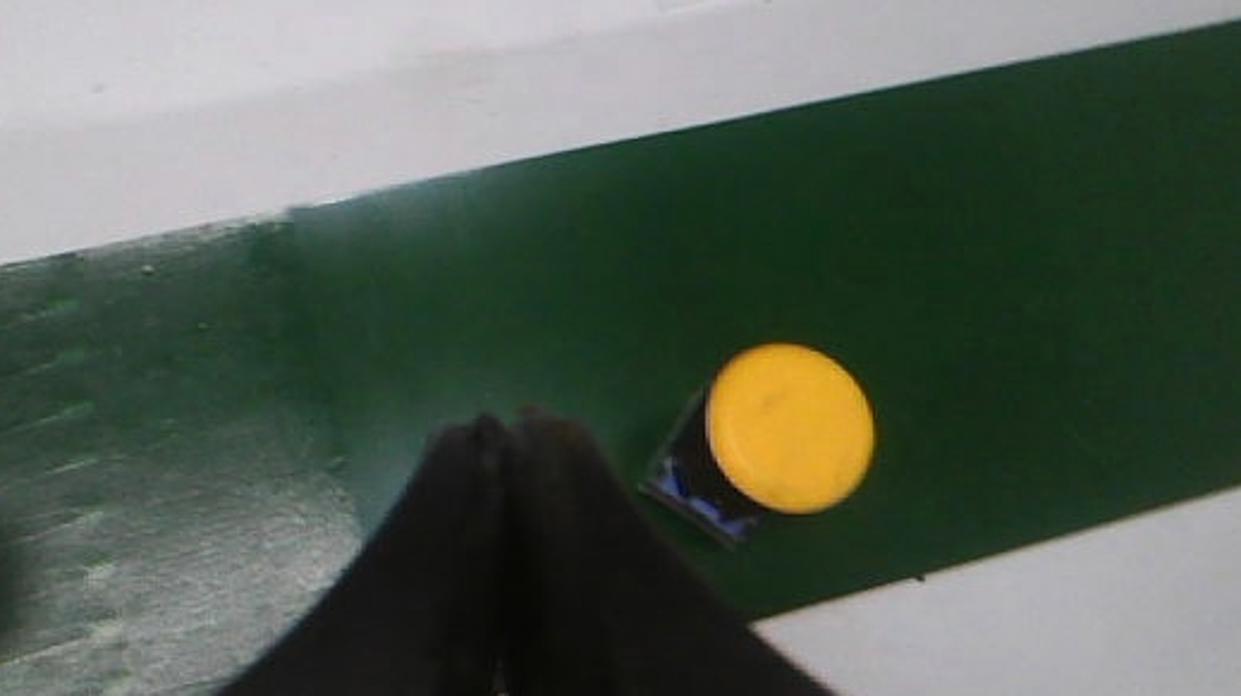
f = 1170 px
Side to side, the width of the yellow button seen at (787, 417) is about 0.040 meters.
